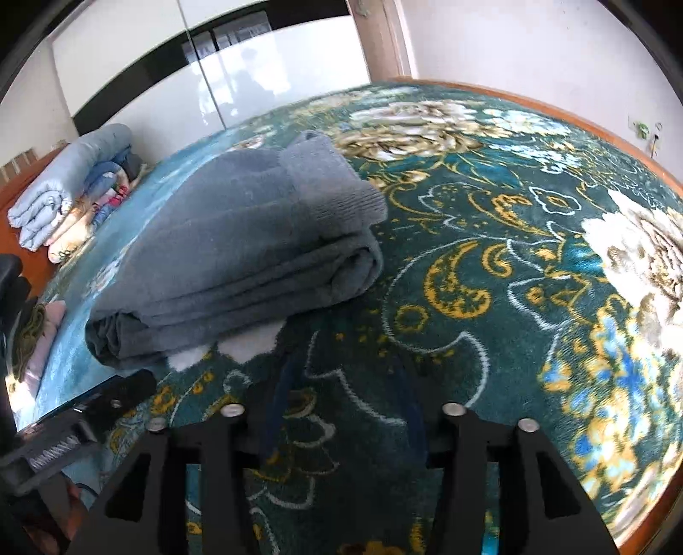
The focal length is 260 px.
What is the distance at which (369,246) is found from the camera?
5.49 inches

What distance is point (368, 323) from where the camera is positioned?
0.464 ft

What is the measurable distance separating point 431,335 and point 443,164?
21.0 centimetres

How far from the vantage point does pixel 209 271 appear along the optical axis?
132 millimetres

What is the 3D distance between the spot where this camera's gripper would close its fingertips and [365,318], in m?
0.030

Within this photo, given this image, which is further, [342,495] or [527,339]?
[527,339]

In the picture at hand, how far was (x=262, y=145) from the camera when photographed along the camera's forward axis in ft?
1.721

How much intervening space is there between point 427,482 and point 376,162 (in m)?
0.307

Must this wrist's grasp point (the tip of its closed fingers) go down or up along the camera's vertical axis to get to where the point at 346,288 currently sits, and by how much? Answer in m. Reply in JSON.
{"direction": "up", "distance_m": 0.039}

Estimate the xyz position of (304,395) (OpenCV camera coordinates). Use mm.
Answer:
(-18, 51, 123)

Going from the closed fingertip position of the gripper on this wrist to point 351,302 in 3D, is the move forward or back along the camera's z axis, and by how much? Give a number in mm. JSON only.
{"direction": "forward", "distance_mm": 23}

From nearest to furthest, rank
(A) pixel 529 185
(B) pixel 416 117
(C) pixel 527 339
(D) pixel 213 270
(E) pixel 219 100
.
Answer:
(C) pixel 527 339 → (D) pixel 213 270 → (A) pixel 529 185 → (B) pixel 416 117 → (E) pixel 219 100

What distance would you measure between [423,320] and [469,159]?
0.736 feet

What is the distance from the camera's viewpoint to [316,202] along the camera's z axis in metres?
0.129

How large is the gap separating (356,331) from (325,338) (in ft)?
0.056

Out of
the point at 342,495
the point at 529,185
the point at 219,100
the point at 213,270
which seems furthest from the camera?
the point at 219,100

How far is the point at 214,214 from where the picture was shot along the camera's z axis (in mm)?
144

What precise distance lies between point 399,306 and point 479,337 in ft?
0.156

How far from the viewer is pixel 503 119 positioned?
1.130 ft

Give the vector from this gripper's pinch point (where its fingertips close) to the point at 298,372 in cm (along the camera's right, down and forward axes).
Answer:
(-2.3, 0.5, 0.2)

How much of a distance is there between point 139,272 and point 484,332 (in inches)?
8.52

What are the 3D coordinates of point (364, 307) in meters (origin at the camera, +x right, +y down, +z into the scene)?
(0.014, 0.008, 0.148)

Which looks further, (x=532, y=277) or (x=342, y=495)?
(x=532, y=277)

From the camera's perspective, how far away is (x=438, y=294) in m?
0.141

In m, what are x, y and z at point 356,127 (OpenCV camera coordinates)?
(0.032, -0.316, 0.428)

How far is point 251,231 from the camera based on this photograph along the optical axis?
0.134m
